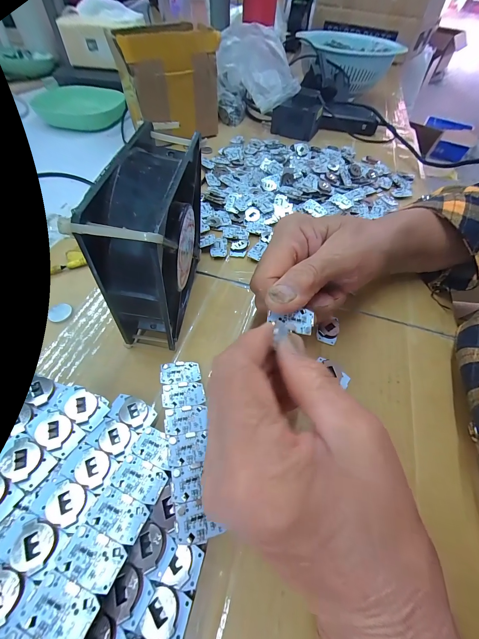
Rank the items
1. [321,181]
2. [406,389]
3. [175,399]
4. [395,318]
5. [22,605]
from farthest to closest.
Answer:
1. [321,181]
2. [395,318]
3. [406,389]
4. [175,399]
5. [22,605]

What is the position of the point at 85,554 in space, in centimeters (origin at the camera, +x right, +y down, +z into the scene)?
(-7.5, 11.4, 12.3)

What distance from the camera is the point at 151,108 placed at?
378 mm

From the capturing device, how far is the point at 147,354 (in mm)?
212

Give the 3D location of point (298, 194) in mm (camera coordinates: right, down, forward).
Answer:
(75, -160, 326)

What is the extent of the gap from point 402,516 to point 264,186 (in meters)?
0.349

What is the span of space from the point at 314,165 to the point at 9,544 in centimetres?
47.1

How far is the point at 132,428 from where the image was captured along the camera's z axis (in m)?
0.165

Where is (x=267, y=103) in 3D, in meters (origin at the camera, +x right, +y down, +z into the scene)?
(0.050, -0.377, 0.444)

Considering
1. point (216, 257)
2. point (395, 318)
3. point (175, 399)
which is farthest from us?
point (216, 257)

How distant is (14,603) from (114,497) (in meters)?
0.048

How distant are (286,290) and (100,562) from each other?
6.70 inches

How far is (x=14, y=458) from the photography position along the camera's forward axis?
13.7cm

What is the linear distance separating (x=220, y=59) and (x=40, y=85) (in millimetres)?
427

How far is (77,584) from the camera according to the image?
0.116 metres

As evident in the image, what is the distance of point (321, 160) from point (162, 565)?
1.560 feet

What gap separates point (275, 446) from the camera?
0.085 metres

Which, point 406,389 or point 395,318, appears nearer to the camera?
point 406,389

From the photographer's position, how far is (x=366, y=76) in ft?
1.737

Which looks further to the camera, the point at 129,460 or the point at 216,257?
the point at 216,257

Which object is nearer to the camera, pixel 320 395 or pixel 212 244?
pixel 320 395

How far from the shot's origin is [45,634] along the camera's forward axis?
0.346 feet

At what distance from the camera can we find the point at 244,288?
0.840 feet
